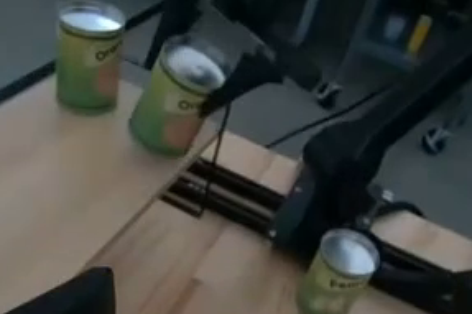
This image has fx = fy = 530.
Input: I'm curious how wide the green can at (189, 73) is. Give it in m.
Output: ~0.054 meters
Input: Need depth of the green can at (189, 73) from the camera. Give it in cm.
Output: ~47.4 centimeters
